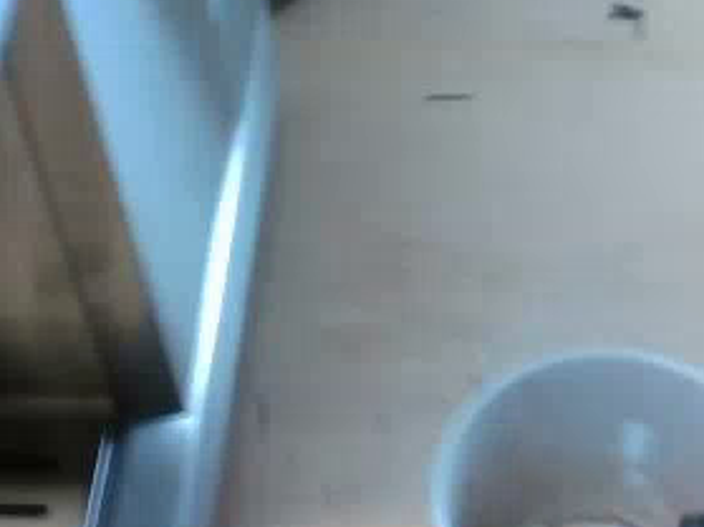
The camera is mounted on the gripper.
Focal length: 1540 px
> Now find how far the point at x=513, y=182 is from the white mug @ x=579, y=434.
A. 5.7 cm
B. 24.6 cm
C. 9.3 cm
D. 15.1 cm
D
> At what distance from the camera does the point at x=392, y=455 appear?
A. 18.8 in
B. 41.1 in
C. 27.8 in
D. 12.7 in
A
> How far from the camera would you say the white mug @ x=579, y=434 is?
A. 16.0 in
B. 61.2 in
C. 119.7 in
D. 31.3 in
A
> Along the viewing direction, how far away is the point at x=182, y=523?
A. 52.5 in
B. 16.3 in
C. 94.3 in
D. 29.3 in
B
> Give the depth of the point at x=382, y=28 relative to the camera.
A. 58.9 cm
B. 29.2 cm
A
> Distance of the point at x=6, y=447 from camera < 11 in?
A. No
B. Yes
A
